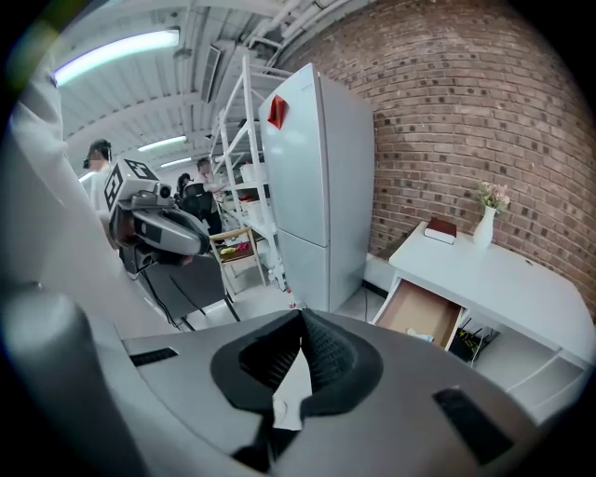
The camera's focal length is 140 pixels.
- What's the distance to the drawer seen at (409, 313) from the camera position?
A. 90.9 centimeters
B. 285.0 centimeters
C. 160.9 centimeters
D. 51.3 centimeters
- D. 51.3 centimeters
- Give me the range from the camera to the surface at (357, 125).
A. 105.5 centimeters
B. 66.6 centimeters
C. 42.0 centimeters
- B. 66.6 centimeters
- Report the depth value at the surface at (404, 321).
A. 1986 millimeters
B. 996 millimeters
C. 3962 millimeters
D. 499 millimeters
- D. 499 millimeters
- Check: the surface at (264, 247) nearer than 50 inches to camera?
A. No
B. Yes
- A. No
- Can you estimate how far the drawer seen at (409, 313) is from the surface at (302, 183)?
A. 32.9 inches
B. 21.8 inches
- A. 32.9 inches
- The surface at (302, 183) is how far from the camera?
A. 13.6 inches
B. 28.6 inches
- B. 28.6 inches
